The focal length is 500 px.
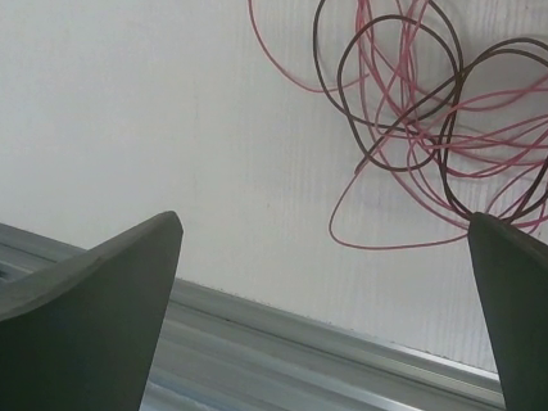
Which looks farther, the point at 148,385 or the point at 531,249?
the point at 148,385

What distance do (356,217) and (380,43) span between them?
97mm

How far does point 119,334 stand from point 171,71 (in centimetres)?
22.9

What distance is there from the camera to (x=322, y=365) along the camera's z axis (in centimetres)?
33.3

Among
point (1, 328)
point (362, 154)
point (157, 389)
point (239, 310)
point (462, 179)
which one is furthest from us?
point (157, 389)

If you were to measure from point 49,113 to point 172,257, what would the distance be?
0.28 m

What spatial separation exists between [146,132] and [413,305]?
203 millimetres

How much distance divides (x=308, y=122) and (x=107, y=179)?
173 mm

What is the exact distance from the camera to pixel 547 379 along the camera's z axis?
0.10 m

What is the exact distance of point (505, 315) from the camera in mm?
118

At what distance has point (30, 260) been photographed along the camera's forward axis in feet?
1.50

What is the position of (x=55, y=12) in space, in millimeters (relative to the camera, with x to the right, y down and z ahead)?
(-148, -132, 347)

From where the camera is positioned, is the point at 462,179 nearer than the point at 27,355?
No

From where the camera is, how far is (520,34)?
208 mm

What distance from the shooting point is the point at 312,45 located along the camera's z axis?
260 millimetres

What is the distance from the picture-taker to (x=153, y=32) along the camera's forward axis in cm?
31.0

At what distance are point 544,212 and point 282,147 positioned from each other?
0.472 ft

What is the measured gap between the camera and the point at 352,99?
0.26 metres

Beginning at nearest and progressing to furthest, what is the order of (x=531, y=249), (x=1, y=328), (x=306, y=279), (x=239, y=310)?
(x=1, y=328), (x=531, y=249), (x=306, y=279), (x=239, y=310)

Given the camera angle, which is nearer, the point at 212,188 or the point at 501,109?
the point at 501,109

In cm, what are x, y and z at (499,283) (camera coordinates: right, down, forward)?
(5.6, 1.9, 12.1)

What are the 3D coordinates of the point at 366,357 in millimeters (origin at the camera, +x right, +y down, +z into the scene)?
(58, 95, 315)

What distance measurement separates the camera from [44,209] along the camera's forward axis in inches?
16.72
